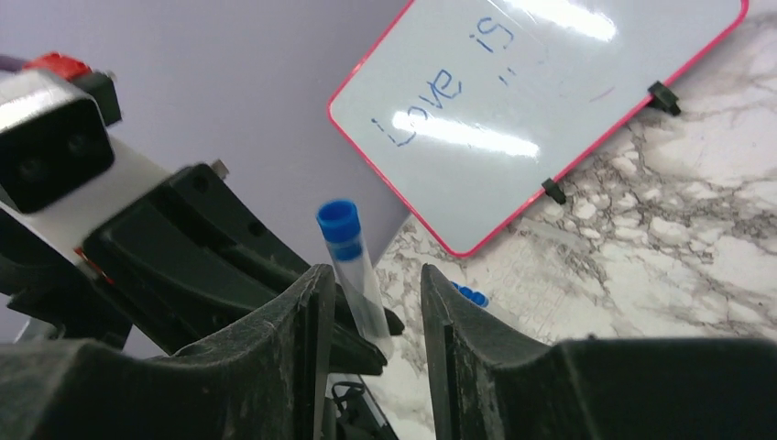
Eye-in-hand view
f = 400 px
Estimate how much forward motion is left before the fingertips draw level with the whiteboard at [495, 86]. 36.5 centimetres more.
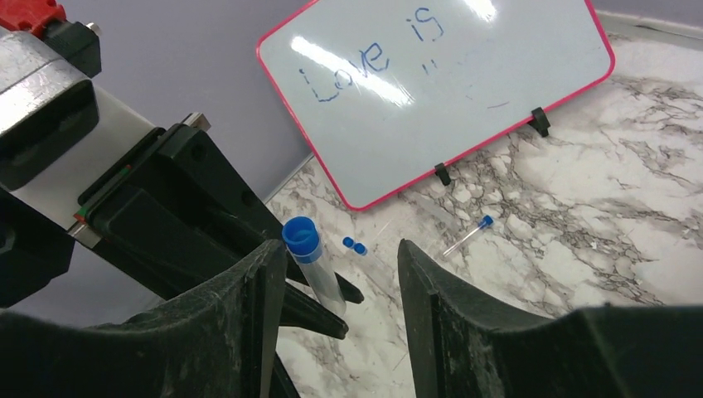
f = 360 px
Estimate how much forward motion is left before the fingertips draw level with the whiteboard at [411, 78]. 37.8 centimetres more.
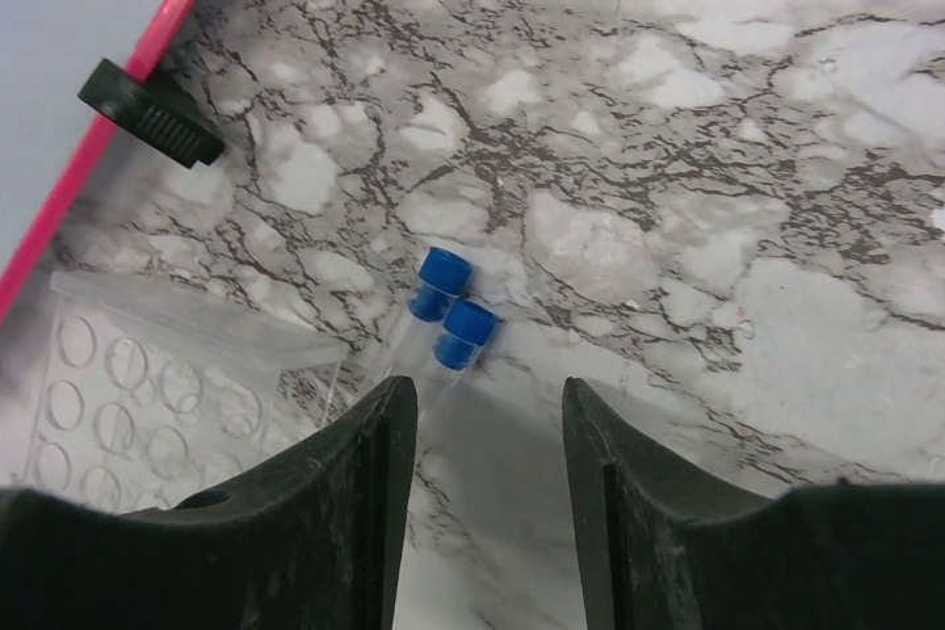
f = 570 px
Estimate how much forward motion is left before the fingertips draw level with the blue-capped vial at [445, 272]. 2.6 centimetres more.
